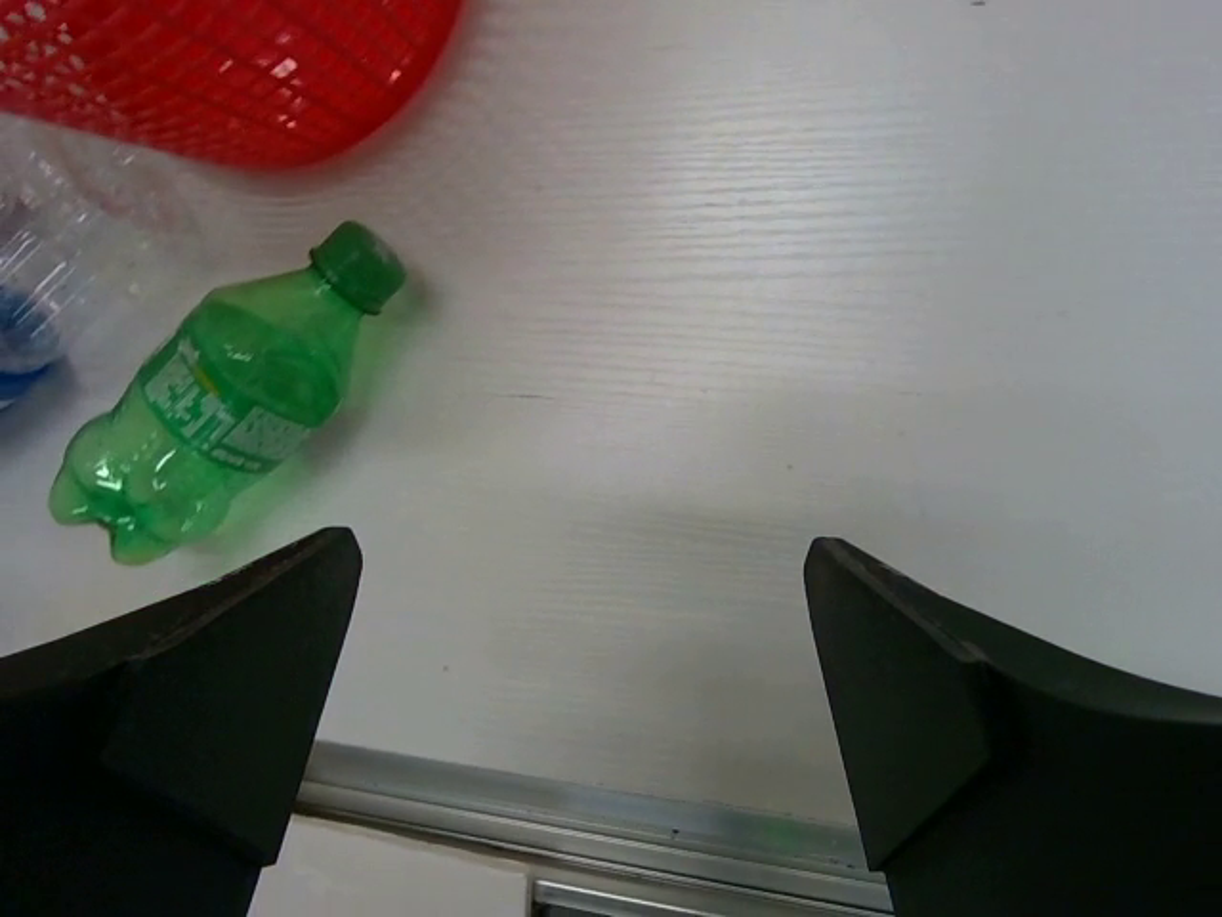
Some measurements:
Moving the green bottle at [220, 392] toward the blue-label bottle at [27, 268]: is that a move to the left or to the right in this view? left
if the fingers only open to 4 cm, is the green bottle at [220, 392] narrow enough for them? nope
